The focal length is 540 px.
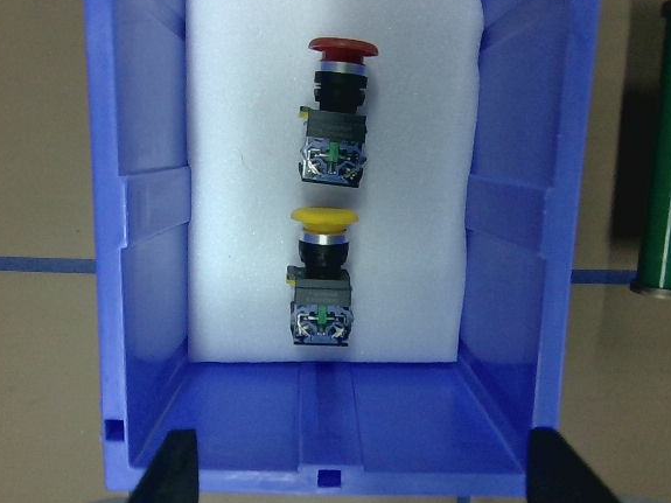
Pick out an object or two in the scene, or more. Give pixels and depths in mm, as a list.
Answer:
- yellow button [322, 279]: 309 mm
- red button [334, 111]: 291 mm
- blue plastic bin [141, 198]: 249 mm

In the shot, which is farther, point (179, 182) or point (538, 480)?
point (179, 182)

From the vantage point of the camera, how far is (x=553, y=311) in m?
0.239

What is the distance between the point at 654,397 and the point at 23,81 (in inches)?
18.30

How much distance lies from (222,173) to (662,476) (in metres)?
0.380

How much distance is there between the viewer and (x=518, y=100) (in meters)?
0.265

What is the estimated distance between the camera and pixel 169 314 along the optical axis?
0.991ft

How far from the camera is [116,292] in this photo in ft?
0.771

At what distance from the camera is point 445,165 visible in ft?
1.083

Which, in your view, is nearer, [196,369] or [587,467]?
[587,467]

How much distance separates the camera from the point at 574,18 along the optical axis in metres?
0.218

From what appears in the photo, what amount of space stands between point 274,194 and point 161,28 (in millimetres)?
110

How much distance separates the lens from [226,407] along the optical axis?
0.981ft

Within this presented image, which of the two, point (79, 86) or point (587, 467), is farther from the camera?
point (79, 86)

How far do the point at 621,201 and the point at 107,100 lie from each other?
309mm

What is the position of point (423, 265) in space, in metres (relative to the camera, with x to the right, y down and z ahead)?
(0.055, 0.009, 0.342)

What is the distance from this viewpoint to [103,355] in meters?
0.240

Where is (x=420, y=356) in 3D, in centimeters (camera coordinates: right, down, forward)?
(5.5, 6.8, 35.2)
